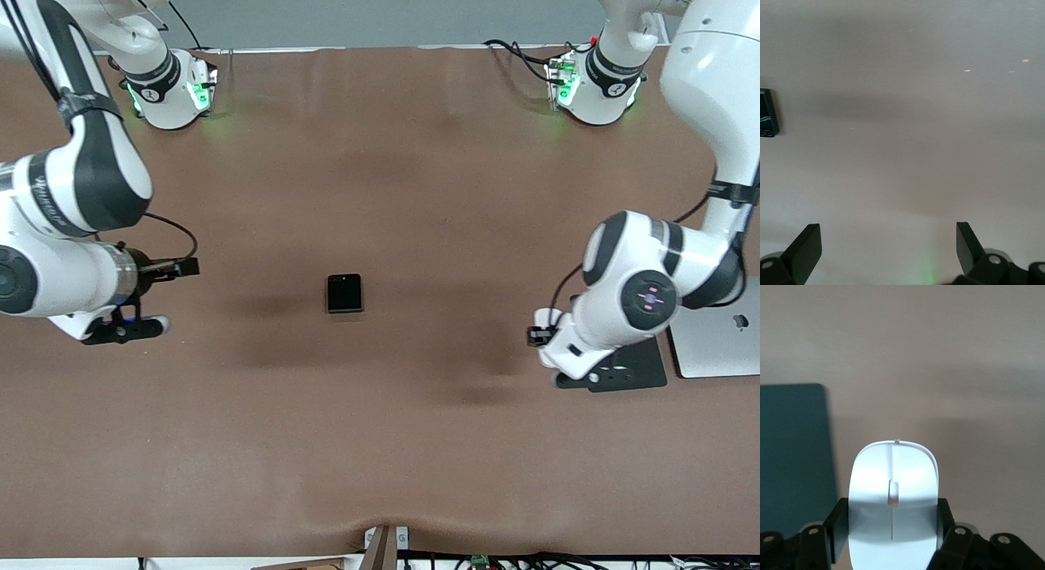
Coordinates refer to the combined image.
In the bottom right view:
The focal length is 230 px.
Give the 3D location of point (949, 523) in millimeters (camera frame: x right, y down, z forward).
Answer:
(26, 52, 123)

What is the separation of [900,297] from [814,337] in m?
0.097

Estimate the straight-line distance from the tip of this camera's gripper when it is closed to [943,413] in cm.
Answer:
13.4

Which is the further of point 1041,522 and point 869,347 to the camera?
point 1041,522

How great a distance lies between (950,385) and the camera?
0.819ft

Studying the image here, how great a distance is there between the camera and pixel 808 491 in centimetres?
28.2

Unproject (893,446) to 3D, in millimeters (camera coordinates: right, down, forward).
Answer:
(-5, 11, 137)

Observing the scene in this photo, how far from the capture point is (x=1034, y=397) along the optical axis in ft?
0.823

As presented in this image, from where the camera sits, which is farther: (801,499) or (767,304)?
(801,499)

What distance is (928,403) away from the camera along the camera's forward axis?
0.836 ft

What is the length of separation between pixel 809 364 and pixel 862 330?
0.220 ft

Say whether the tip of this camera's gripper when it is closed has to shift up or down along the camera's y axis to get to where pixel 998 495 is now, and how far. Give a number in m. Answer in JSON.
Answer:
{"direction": "down", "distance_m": 0.021}

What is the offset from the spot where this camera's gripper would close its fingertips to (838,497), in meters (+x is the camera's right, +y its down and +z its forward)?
(-0.073, 0.022, 0.120)

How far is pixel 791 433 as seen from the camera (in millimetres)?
264

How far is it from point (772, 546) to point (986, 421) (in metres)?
0.227

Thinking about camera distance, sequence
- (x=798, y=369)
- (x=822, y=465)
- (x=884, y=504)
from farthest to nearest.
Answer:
1. (x=822, y=465)
2. (x=798, y=369)
3. (x=884, y=504)

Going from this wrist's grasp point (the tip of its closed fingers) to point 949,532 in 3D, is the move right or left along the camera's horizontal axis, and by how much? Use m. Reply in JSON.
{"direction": "right", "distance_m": 0.030}

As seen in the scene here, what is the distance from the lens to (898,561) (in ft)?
0.496

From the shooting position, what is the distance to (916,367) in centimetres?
24.6

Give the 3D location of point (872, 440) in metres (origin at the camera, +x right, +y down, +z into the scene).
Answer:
(-0.034, 0.015, 0.266)

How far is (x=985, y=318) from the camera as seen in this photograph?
0.764 feet

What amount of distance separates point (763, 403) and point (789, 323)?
0.091 m

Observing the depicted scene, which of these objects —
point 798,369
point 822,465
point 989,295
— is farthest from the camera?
point 822,465

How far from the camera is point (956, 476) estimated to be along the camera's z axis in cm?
27.5

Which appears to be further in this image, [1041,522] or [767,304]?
[1041,522]

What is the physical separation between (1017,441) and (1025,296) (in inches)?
5.98

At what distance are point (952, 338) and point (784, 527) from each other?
1.004 ft
